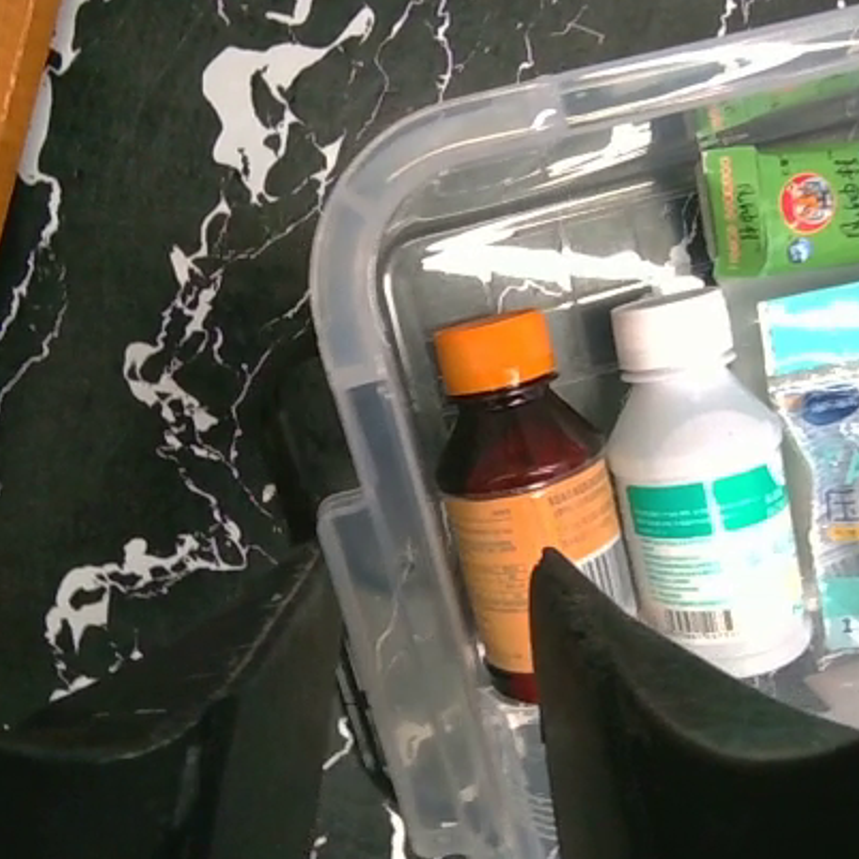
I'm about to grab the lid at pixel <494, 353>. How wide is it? 1.8 cm
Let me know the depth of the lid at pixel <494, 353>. 20.4 cm
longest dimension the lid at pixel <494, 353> 2.8 cm
